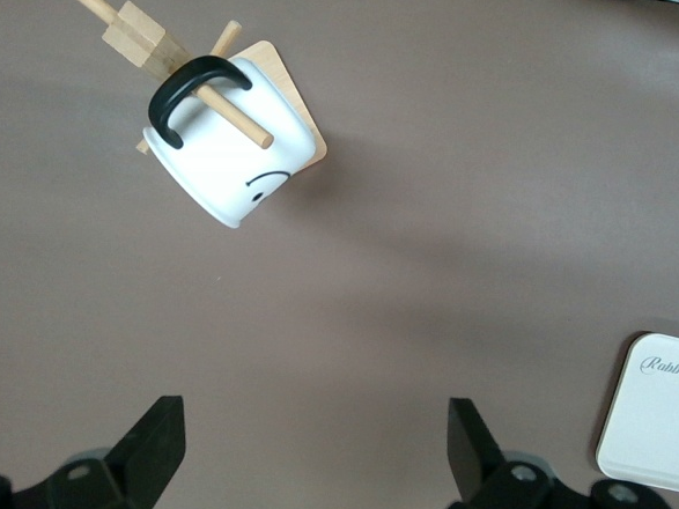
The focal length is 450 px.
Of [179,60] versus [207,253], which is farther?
[207,253]

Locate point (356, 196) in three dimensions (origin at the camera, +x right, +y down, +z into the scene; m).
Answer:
(0.023, -0.077, 0.589)

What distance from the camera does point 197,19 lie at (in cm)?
55.6

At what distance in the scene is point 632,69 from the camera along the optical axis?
22.78 inches

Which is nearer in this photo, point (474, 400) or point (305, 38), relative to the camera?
point (305, 38)

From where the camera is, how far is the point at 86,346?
60.5 centimetres

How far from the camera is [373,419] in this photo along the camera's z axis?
629 millimetres

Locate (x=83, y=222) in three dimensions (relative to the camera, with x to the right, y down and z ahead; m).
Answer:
(-0.333, -0.042, 0.585)

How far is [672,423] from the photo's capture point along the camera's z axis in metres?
0.637

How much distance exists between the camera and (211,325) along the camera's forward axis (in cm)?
60.6

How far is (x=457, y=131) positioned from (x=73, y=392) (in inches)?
24.62

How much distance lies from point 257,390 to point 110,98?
0.426m

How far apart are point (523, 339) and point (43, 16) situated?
749mm

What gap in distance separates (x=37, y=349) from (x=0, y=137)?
281 millimetres

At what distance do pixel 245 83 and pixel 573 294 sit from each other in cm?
53.6

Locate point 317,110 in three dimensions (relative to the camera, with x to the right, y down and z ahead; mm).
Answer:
(-28, -185, 574)

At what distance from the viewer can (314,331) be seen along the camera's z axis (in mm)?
611

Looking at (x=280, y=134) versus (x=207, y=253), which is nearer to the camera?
(x=280, y=134)

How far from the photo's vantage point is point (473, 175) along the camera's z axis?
59.0 cm

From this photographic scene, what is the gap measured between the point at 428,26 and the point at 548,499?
0.584 metres

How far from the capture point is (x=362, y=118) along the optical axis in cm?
57.7
